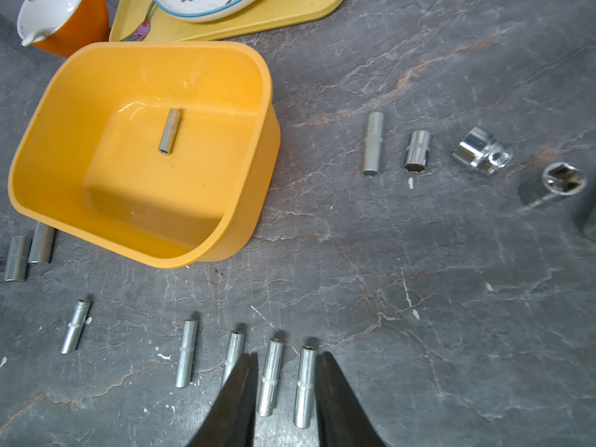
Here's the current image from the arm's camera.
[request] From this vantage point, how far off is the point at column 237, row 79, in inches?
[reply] Approximately 8.3 in.
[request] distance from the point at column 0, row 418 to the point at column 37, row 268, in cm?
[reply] roughly 14.0 cm
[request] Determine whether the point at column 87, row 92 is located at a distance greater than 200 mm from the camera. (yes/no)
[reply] Yes.
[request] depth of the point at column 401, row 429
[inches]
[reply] Roughly 6.4 in.
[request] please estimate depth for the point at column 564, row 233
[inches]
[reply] I'd say 6.7 in.
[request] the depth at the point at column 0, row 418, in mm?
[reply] About 236 mm.
